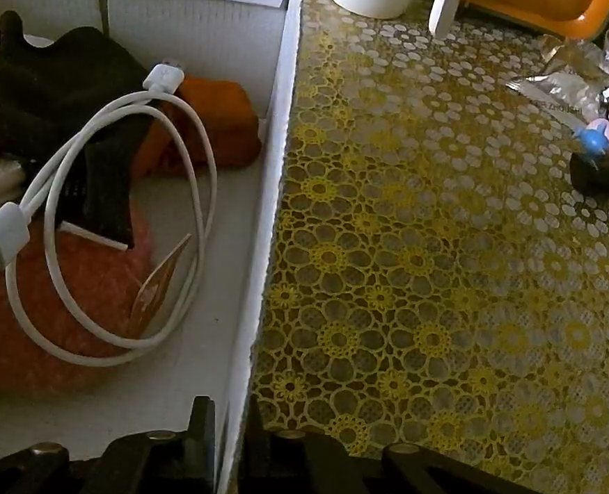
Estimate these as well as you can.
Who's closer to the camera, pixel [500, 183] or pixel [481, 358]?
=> pixel [481, 358]
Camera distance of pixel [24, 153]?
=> 17.6 centimetres
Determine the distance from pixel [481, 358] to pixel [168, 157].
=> 18.7 centimetres
